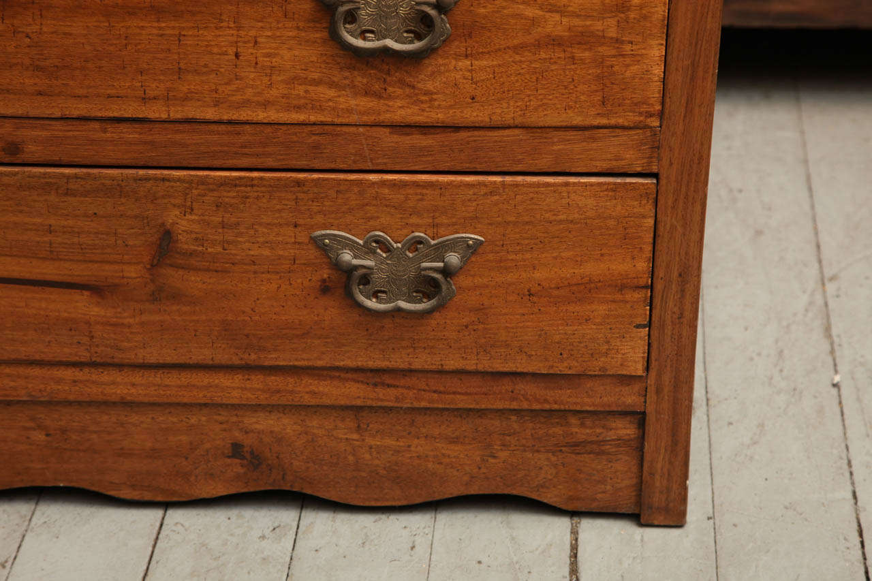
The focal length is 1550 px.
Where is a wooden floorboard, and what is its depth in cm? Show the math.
Location: (227, 537)
Edges: (152, 555), (298, 522)
Apparent size = √((298 − 152)² + (555 − 522)²) = 150 px
Physical size ≈ 9.5 cm
Distance = focal length × physical size / apparent size = 1550 × 9.5 / 150 = 98.2 cm
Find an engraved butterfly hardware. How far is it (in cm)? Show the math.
Location: (398, 267)
Edges: (315, 242), (460, 269)
Apparent size = √((460 − 315)² + (269 − 242)²) = 147 px
Physical size ≈ 8.5 cm
Distance = focal length × physical size / apparent size = 1550 × 8.5 / 147 = 89.6 cm
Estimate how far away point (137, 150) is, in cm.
87.3
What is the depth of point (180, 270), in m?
0.909
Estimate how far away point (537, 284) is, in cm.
90.2
